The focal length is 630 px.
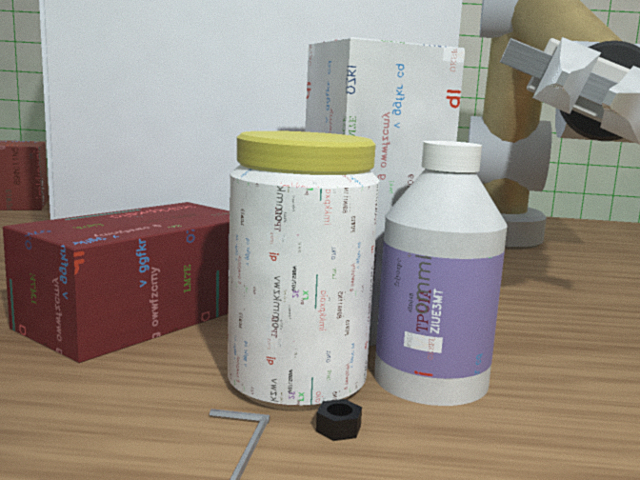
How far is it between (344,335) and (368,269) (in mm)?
34

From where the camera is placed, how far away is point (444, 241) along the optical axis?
0.996 ft

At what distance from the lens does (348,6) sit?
509 millimetres

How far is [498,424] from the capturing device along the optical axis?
30.6cm

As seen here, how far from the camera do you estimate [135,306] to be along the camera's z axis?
0.379 m

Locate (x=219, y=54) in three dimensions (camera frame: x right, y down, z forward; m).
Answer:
(-0.076, -0.141, 0.487)

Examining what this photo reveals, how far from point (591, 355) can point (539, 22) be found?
0.310 m

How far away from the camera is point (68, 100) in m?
0.462

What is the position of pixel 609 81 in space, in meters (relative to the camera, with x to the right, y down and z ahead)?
(0.165, -0.090, 0.354)

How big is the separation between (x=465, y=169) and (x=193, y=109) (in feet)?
0.830

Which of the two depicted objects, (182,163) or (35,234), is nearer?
(35,234)

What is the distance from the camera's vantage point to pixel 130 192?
19.30 inches

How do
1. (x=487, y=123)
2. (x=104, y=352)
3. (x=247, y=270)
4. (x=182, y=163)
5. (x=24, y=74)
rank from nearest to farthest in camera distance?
(x=247, y=270)
(x=104, y=352)
(x=182, y=163)
(x=487, y=123)
(x=24, y=74)

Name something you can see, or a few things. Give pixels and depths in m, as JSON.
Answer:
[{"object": "box", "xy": [116, 276], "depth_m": 0.365}, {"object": "nut", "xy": [341, 424], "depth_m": 0.285}, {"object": "bottle", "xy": [440, 282], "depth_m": 0.308}, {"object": "jar", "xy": [300, 266], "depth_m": 0.290}]

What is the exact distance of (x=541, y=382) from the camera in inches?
13.93

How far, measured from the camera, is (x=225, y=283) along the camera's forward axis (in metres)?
0.434

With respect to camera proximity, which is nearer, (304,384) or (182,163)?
(304,384)

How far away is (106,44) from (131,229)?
154 mm
